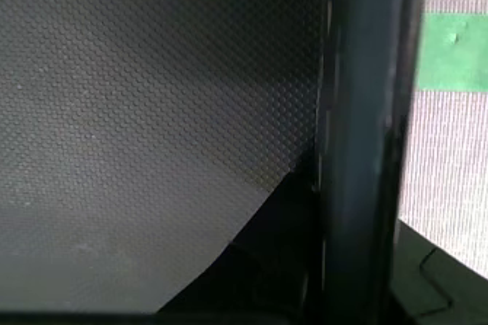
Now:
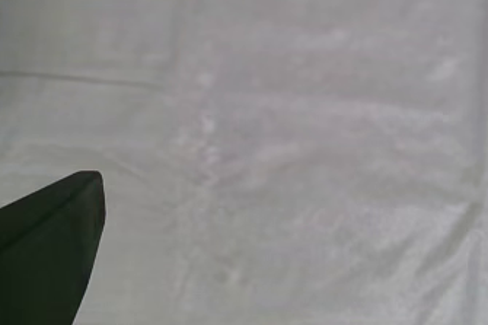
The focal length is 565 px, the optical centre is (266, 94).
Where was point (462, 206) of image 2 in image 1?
out of view
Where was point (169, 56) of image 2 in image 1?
out of view
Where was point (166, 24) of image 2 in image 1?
out of view
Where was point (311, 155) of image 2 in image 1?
out of view
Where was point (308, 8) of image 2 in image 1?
out of view
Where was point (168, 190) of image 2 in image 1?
out of view
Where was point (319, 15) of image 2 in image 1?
out of view
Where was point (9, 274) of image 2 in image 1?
on the gripper
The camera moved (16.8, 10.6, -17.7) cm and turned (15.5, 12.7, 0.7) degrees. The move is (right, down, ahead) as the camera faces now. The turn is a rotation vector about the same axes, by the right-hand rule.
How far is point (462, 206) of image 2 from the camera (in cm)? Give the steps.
Same point in image 1: out of view, so can't triangulate
Estimated depth ~ 33.8 cm
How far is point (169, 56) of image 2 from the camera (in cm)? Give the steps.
Same point in image 1: out of view, so can't triangulate
Estimated depth ~ 32.3 cm
